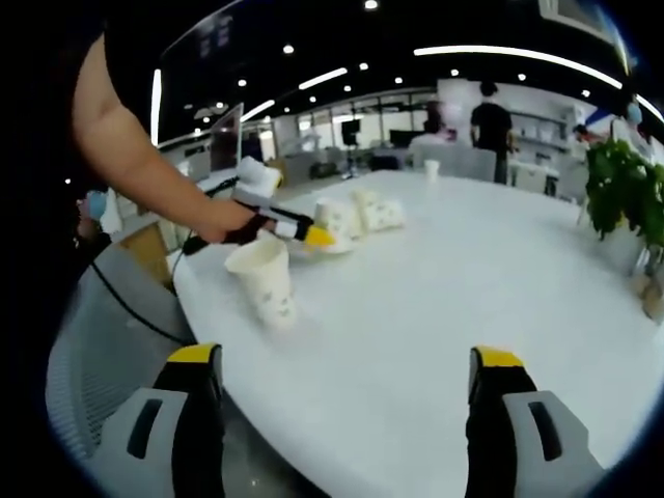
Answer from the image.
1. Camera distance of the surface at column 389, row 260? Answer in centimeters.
36.5
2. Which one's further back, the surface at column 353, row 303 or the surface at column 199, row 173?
surface at column 199, row 173
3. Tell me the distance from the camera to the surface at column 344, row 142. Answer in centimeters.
460.2
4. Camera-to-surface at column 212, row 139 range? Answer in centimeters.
74.4
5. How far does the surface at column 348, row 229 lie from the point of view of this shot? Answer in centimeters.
39.0
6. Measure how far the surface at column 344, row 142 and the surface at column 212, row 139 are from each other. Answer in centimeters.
438.5
